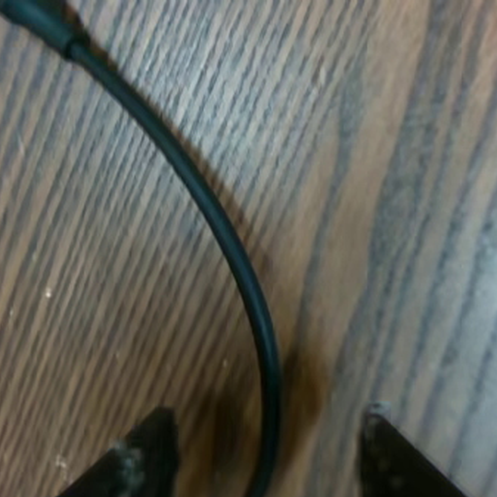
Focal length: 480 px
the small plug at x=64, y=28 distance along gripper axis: 1.7 inches
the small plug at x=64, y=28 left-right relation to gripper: left
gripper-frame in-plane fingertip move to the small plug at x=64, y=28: 1.8 inches to the left / 2.9 inches up
